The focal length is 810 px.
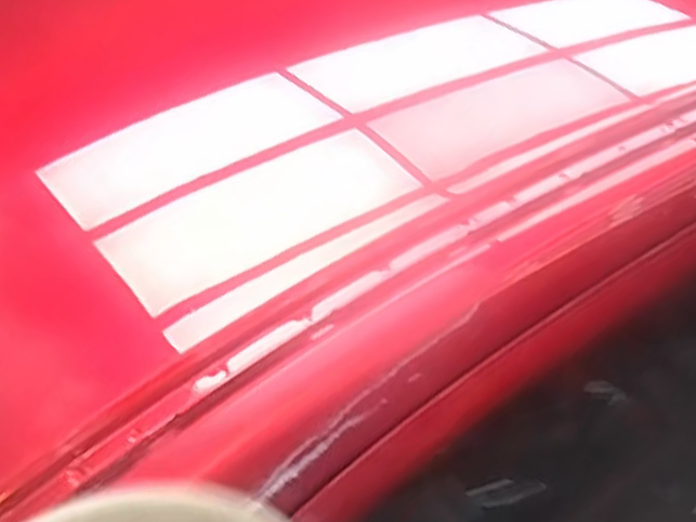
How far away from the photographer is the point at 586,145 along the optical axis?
2.242 feet

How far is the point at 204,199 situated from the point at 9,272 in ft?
1.064

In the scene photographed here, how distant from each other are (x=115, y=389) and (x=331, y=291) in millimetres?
156

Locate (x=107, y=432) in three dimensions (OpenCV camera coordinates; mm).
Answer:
(-141, 102, 513)

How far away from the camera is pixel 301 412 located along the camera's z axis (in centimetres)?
54.6

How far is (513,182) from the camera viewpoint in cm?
65.9

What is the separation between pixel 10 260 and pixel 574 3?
116.7 cm

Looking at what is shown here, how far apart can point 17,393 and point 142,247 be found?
13.29 inches

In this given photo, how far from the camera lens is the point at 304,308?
58.2cm

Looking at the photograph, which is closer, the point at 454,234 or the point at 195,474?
the point at 195,474

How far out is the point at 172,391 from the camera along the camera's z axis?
1.734ft

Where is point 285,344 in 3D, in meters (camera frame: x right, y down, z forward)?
(-0.040, 0.055, 0.553)

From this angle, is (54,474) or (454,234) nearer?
(54,474)

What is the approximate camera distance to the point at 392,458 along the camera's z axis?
68.4 centimetres

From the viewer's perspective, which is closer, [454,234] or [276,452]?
[276,452]

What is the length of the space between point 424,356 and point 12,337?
0.857 feet

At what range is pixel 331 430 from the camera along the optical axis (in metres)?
0.521

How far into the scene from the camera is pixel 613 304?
69.2cm

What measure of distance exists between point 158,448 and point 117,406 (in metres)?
0.036

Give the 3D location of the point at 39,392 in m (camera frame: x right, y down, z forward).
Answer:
(-0.184, 0.079, 0.523)

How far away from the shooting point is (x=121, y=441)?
1.679ft
